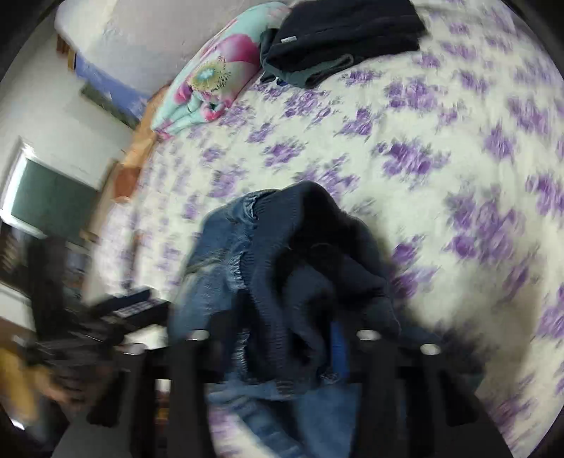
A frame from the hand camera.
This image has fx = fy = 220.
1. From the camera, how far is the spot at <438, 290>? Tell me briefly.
Around 4.5 inches.
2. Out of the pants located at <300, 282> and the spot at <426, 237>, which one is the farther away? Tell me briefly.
Farther: the spot at <426, 237>
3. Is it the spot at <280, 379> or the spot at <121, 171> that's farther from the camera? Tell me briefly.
I'd go with the spot at <121, 171>.
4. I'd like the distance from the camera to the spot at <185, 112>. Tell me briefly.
I'd estimate 15.7 inches.
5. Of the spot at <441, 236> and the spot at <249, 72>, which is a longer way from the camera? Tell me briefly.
the spot at <249, 72>
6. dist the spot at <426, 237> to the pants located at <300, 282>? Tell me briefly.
Approximately 4.0 inches.
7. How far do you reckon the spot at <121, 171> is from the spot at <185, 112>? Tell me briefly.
18.5 inches or so.
